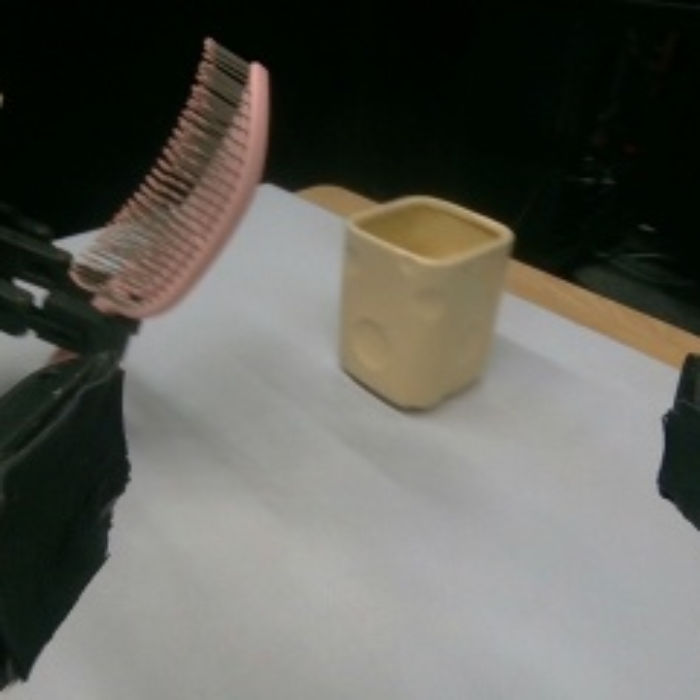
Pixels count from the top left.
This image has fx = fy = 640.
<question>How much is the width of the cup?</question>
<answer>approximately 96 millimeters</answer>
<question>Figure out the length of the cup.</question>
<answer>approximately 135 millimeters</answer>
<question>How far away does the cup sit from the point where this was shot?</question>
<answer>approximately 369 millimeters</answer>
